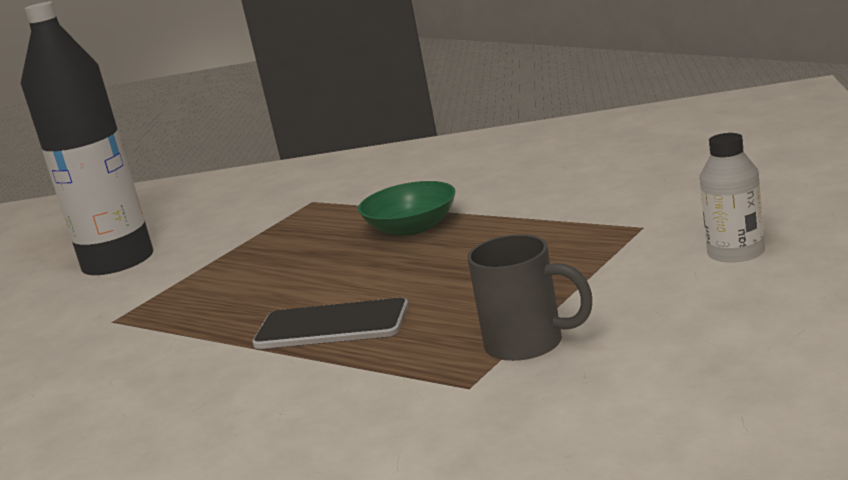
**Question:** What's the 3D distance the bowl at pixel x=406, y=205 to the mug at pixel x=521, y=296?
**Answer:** 411 millimeters

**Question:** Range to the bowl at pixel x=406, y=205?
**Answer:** 1341 millimeters

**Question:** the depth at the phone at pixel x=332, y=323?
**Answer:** 1091 millimeters

